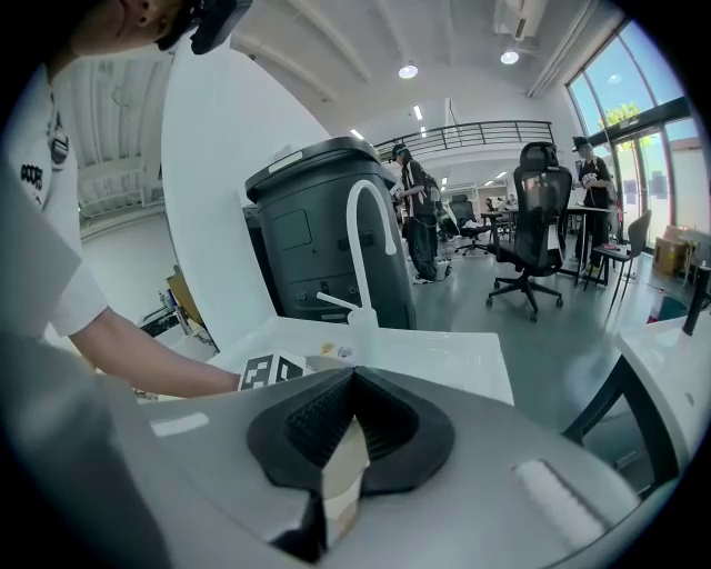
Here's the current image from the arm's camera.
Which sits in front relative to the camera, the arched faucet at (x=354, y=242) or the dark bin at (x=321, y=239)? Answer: The arched faucet.
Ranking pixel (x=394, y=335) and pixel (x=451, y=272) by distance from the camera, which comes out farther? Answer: Pixel (x=451, y=272).
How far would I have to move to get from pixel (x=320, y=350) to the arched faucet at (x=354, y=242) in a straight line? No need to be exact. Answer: 28 centimeters.
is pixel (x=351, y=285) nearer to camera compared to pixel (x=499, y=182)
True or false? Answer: True.
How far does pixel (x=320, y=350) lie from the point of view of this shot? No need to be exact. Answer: 39 centimeters.
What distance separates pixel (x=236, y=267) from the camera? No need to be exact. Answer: 50 centimeters.
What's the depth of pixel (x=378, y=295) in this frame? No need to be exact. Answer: 58 centimeters.
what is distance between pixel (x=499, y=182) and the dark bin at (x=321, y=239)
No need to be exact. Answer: 608 centimeters.
